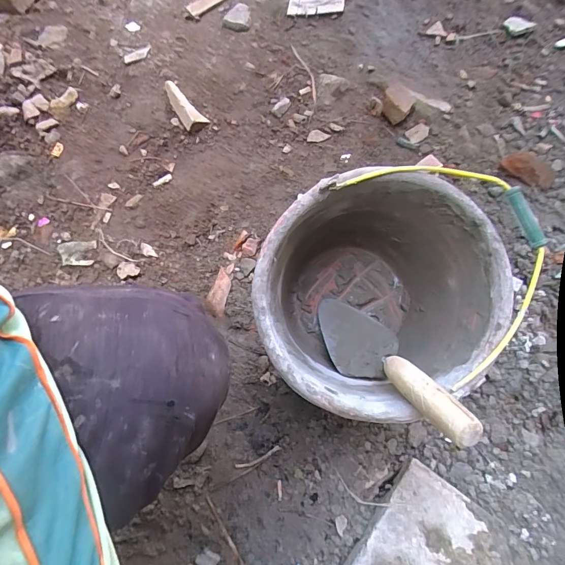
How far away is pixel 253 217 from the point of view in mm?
707

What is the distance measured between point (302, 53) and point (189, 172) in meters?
0.402

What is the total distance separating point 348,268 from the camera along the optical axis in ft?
2.027

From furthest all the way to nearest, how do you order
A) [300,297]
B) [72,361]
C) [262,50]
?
[262,50] > [300,297] > [72,361]

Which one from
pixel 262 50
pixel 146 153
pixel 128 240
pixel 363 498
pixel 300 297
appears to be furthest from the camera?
pixel 262 50

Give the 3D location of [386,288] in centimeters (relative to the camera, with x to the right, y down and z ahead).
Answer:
(16.9, 0.9, 61.6)

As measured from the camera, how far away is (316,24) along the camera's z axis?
89.0cm

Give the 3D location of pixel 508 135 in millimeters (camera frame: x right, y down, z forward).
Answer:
(437, -284, 738)

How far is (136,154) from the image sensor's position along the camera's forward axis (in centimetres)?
76.7

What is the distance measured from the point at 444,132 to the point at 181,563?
33.33 inches

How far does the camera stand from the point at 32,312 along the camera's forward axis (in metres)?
0.275

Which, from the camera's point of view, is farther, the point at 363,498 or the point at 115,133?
the point at 115,133

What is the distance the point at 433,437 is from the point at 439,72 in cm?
74.6

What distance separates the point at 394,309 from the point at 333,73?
529 millimetres

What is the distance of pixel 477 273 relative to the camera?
46.9 centimetres

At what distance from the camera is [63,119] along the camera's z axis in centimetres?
80.2

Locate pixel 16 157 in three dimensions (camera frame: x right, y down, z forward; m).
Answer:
(-0.519, -0.245, 0.744)

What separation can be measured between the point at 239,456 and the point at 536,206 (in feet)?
2.134

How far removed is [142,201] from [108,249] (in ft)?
0.363

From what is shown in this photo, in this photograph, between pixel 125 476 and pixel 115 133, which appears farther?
pixel 115 133

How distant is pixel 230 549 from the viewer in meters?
0.507

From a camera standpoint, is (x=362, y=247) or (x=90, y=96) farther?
(x=90, y=96)

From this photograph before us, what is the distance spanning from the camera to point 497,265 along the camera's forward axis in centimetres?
43.8
